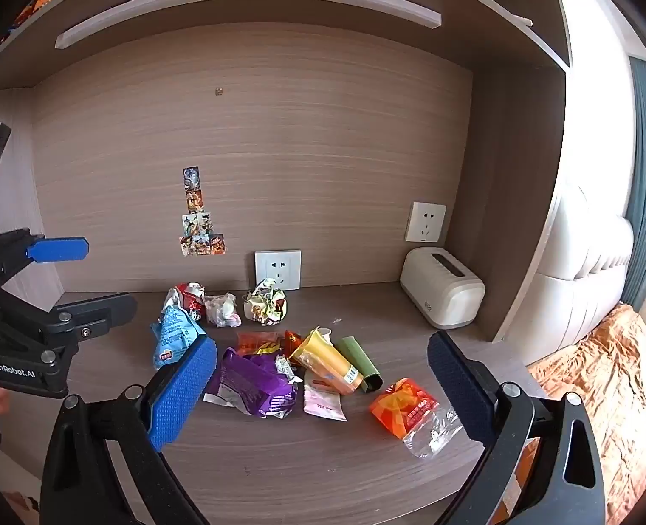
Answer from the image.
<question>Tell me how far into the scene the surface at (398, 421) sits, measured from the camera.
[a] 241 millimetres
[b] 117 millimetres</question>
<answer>a</answer>
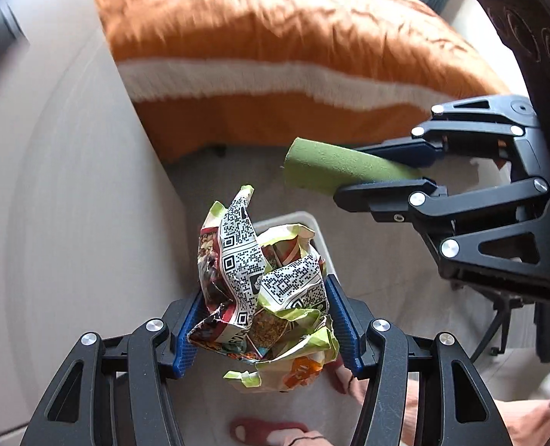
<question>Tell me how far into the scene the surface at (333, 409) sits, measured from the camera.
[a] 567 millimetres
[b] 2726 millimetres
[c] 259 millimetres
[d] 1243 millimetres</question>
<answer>a</answer>
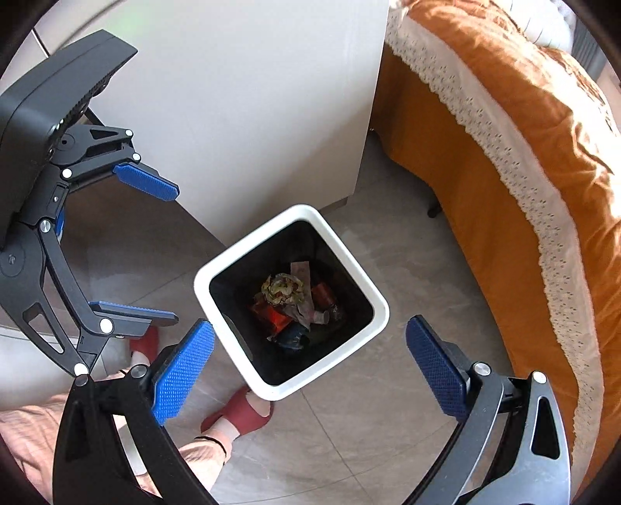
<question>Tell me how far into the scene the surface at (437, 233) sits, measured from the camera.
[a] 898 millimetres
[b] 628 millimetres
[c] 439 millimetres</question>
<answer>b</answer>
